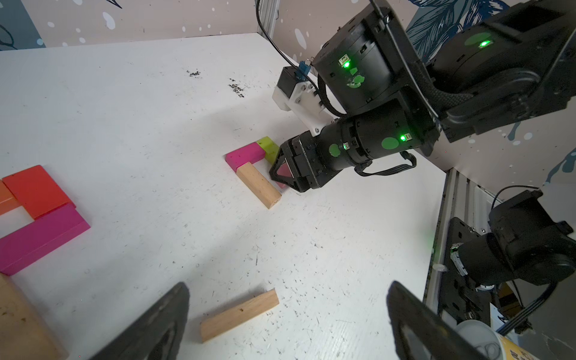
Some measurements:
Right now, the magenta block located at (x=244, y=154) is 10in from the gripper tips.
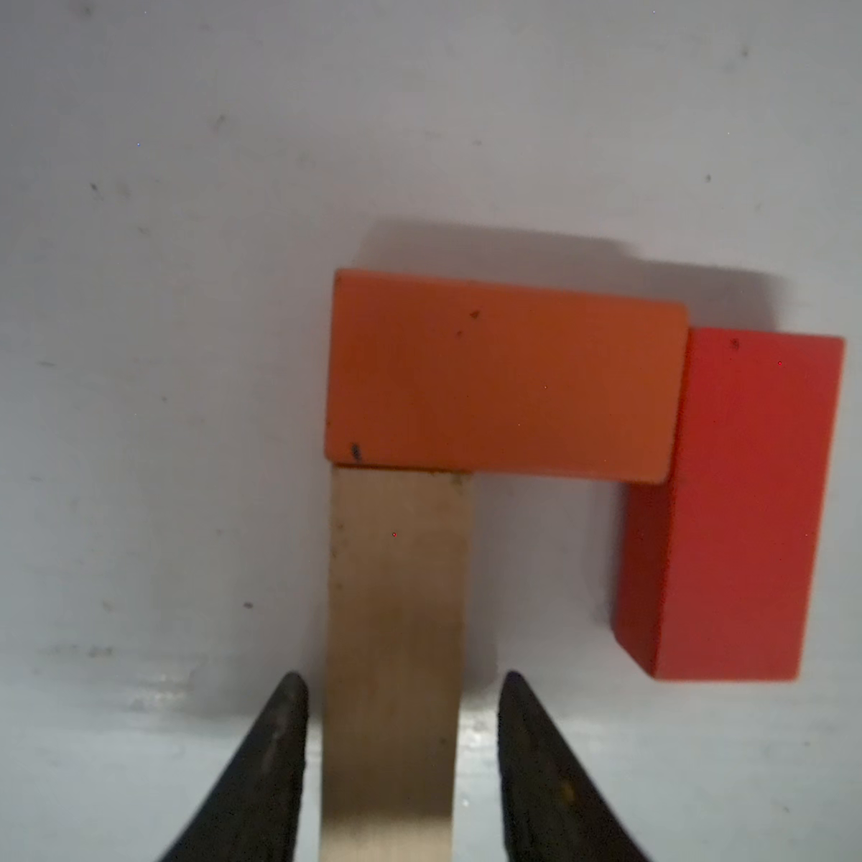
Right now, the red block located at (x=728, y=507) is 3in from the gripper tips.
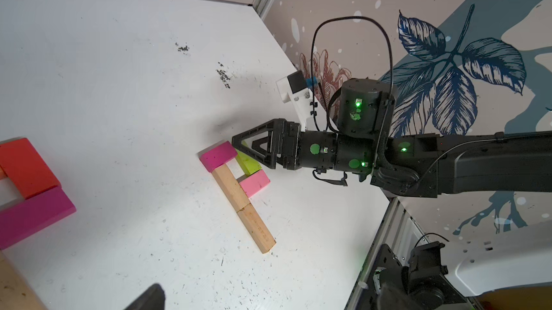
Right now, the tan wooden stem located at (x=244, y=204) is 10in from the gripper tips.
